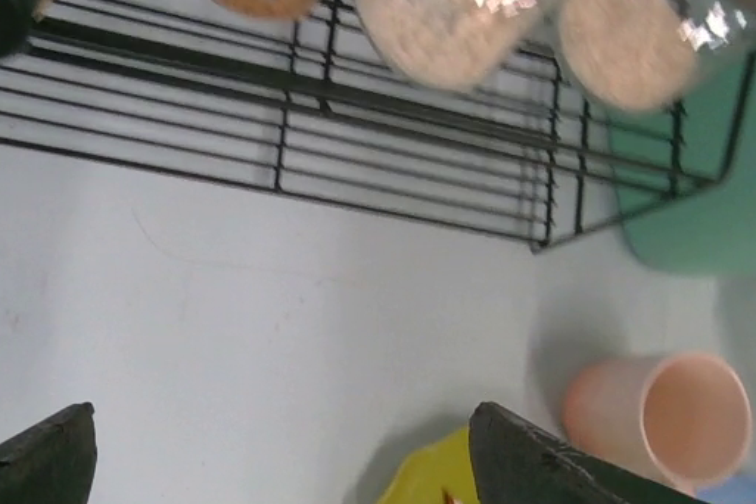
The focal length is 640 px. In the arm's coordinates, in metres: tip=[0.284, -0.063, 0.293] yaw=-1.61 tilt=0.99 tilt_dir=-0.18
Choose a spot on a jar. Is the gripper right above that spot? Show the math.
Jar: at (447, 27)
Going straight down, the gripper lands at: (199, 409)
Error right in the picture ≈ 0.092 m
Error up in the picture ≈ 0.165 m
Picture right, in the arm's axes = (cos(yaw), sin(yaw)) = (cos(-1.61), sin(-1.61)) = (-0.039, -0.999)
Picture up, in the arm's axes = (-sin(yaw), cos(yaw)) = (0.999, -0.039)
Move = error right * picture right + error up * picture up = 0.092 * (-0.039, -0.999) + 0.165 * (0.999, -0.039) = (0.161, -0.098) m
New position = tip + move = (0.284, -0.063) + (0.161, -0.098) = (0.445, -0.161) m
Length of the move = sqrt(0.161^2 + (-0.098)^2) = 0.188 m
Lined up (within 0.02 m)? 0.188 >= 0.02, so no
